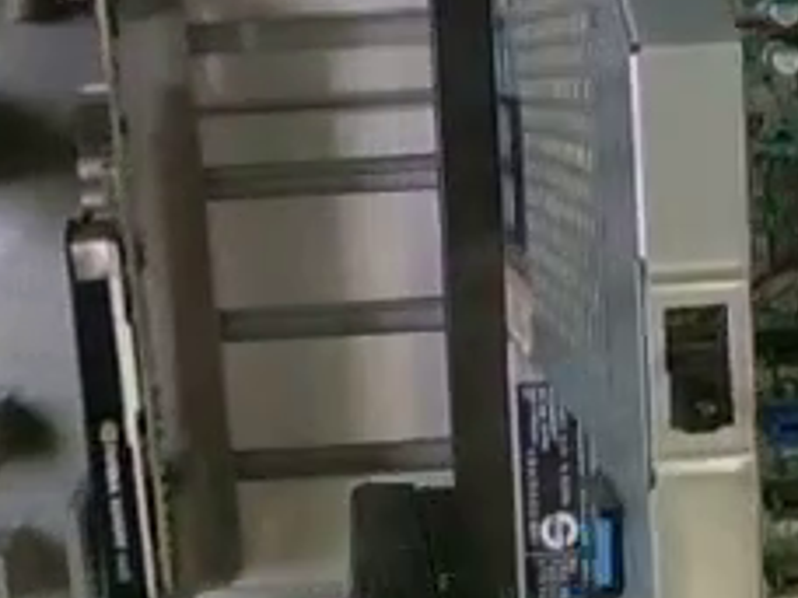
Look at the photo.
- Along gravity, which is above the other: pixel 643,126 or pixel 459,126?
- Pixel 643,126 is higher.
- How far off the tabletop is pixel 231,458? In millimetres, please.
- It's 0 millimeters up.
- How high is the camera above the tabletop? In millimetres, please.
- It's 382 millimeters up.
